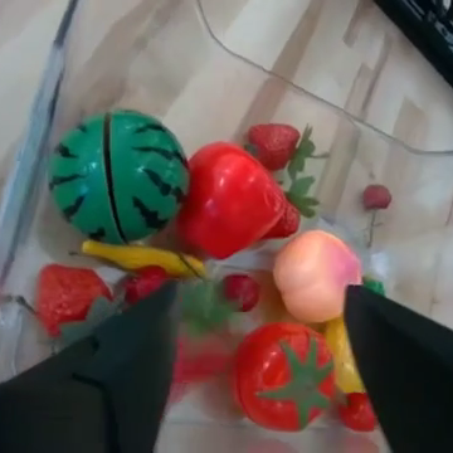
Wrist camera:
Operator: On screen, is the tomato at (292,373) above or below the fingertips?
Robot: In the image, the tomato at (292,373) is below the fingertips.
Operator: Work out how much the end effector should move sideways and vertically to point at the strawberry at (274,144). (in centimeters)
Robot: That's 2.1 centimetres right and 1.7 centimetres up.
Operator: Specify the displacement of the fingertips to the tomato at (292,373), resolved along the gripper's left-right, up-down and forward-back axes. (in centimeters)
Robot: To get to the tomato at (292,373): 2.1 centimetres right, 7.3 centimetres down and 6.1 centimetres forward.
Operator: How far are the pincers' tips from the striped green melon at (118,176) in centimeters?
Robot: Estimated at 8.7 centimetres.
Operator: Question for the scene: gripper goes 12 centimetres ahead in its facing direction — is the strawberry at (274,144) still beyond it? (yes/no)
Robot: Yes
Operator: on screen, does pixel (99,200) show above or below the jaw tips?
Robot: Pixel (99,200) appears above the jaw tips in the photo.
